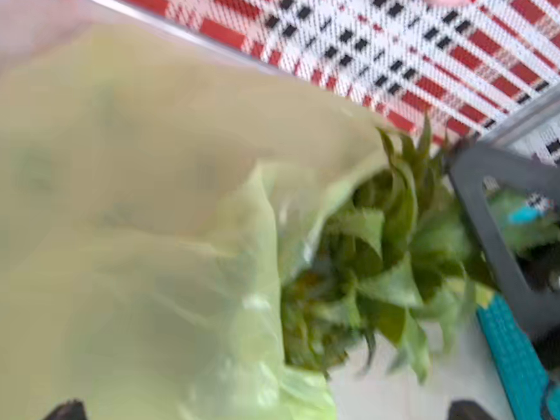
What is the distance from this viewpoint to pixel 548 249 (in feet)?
0.646

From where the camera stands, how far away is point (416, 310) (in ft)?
0.670

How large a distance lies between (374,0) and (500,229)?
0.482m

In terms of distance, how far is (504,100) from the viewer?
0.787 m

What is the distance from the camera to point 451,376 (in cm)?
52.8

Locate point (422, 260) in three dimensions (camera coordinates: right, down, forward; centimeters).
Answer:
(6.5, 2.1, 20.6)

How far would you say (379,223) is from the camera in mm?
208

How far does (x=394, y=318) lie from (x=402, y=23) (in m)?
0.527

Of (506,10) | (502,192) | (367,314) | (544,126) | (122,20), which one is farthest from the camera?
(544,126)

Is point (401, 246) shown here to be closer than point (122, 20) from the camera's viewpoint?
Yes

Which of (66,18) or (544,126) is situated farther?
(544,126)

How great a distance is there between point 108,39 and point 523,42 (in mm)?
611

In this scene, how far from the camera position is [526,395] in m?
0.551

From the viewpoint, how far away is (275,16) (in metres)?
0.582

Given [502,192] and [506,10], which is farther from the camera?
[506,10]

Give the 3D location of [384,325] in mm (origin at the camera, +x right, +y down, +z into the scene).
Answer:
(49, 50, 211)

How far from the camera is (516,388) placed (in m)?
0.562

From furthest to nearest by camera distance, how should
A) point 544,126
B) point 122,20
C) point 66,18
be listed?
point 544,126
point 122,20
point 66,18

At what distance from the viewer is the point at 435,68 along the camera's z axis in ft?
2.304

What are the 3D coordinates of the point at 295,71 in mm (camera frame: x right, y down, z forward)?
(23, -202, 663)

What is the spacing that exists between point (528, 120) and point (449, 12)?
0.302m

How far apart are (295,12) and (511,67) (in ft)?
1.275
